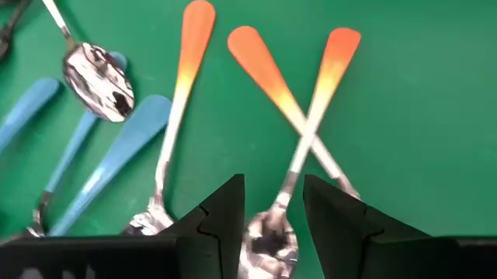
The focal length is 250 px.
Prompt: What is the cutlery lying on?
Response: A green surface.

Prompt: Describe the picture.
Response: Metal cutlery with orange or blue handles, including spoons, lies on a green surface, with dark gripper fingers at the bottom edge.

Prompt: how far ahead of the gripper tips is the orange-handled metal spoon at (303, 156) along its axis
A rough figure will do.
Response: 3 centimeters

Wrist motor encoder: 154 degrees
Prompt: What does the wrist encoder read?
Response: 154 degrees.

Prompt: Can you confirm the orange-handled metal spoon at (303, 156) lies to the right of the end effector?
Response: yes

